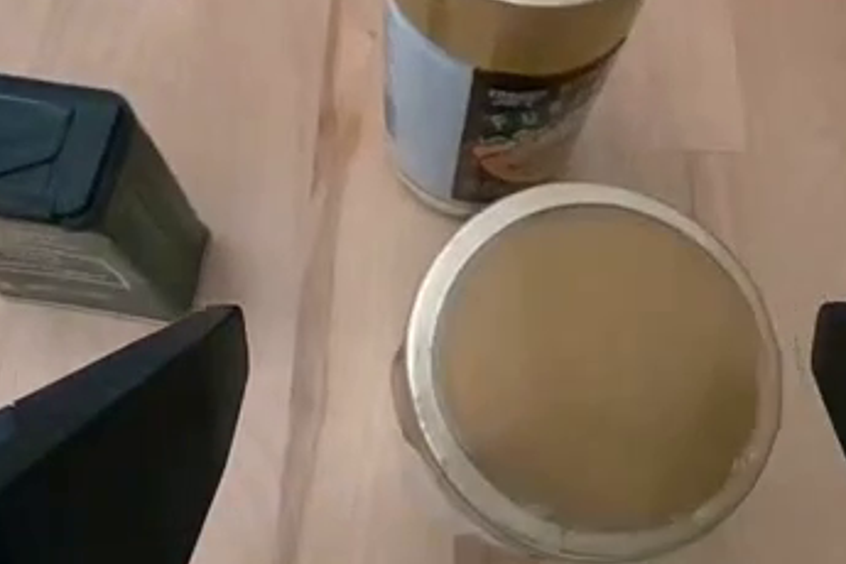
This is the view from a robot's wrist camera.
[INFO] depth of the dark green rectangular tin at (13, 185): 15.7 cm
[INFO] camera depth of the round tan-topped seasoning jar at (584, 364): 12.1 cm
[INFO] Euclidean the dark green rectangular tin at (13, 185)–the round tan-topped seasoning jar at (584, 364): 11.6 cm
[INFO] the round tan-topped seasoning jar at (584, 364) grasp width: 5.8 cm
